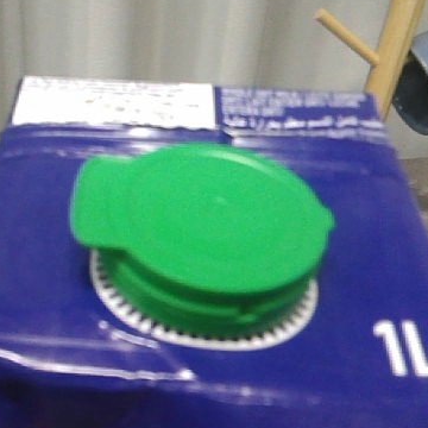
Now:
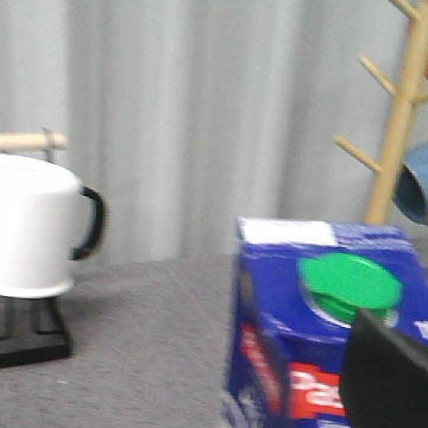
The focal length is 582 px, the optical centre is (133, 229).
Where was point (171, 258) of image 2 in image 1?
hidden
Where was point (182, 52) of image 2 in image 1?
out of view
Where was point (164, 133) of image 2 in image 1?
[95, 15]
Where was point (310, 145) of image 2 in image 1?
[294, 37]
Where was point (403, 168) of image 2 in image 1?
[410, 57]
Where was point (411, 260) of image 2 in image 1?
[385, 164]
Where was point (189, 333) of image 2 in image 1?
hidden
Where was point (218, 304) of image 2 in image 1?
hidden
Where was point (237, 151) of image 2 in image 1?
[197, 43]
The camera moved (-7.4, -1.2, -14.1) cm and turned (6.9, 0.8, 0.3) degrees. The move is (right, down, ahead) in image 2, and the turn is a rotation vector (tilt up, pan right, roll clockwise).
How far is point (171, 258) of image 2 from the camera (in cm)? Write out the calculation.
Same point in image 1: hidden, so can't triangulate
Depth by eye ≈ 70.4 cm
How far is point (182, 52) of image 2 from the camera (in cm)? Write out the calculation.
Same point in image 1: out of view, so can't triangulate
Depth by eye ≈ 60.6 cm
